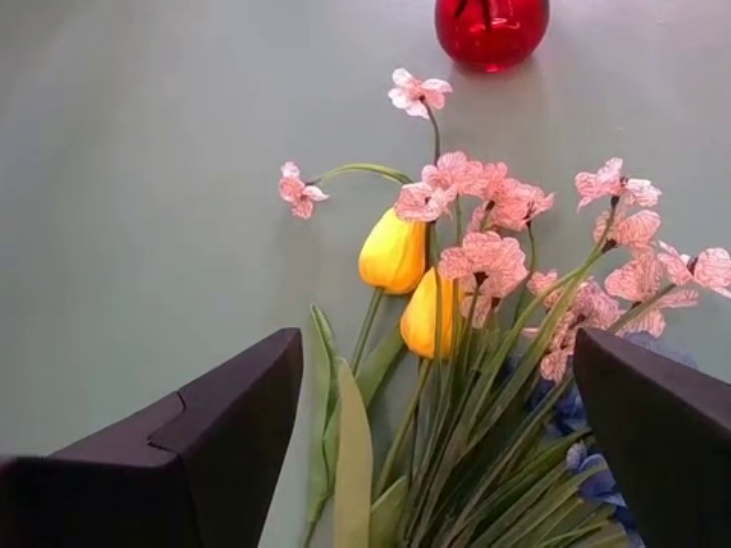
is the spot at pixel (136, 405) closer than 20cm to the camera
No.
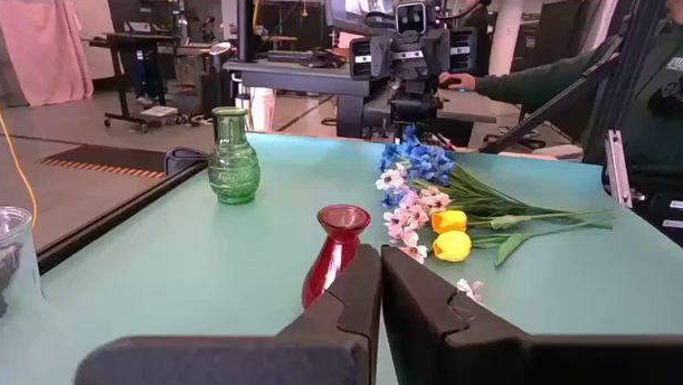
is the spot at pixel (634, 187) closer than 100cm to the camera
Yes.
